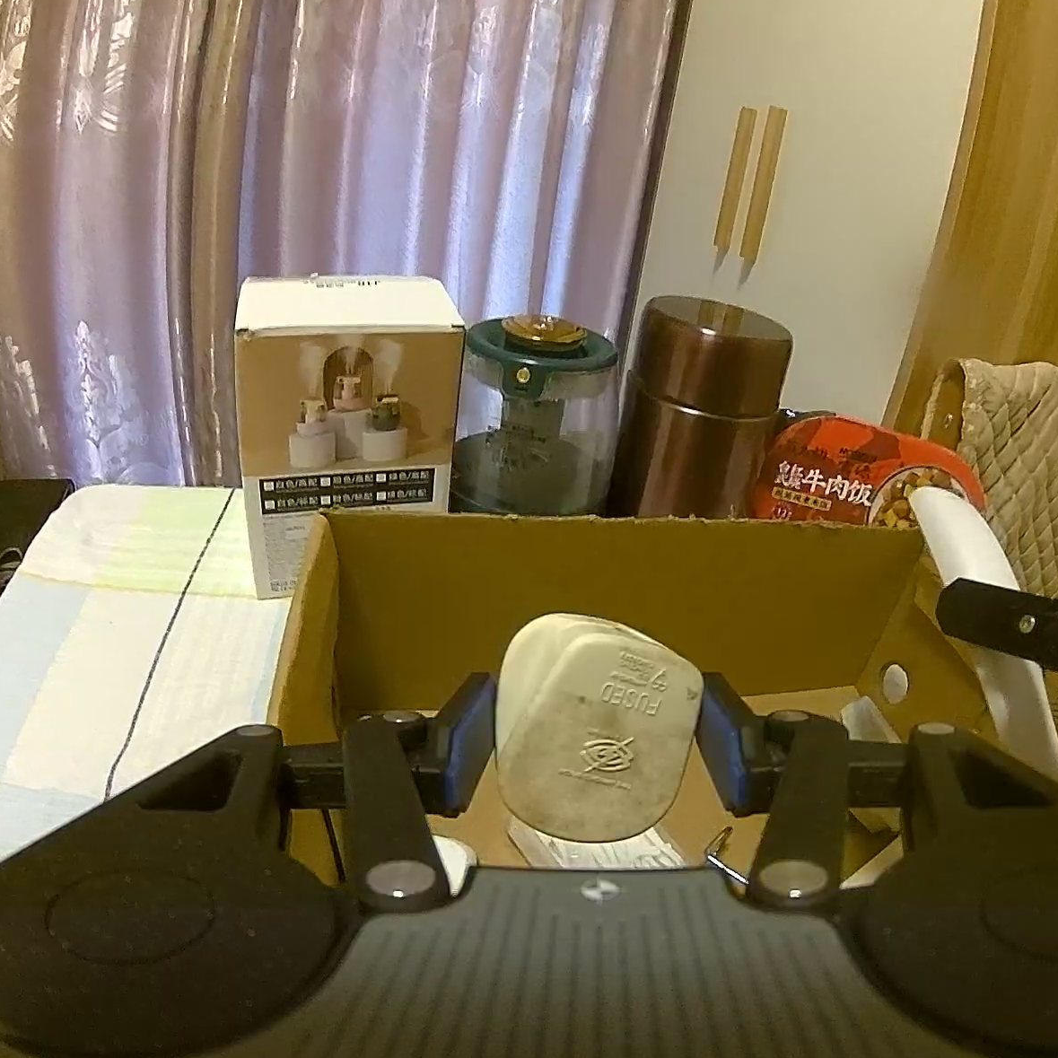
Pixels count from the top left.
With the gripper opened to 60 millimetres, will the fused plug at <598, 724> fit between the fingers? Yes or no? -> Yes
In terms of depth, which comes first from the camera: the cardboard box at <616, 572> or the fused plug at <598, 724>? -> The fused plug
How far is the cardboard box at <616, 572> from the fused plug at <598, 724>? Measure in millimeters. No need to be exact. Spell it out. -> One hundred eighty-eight millimetres
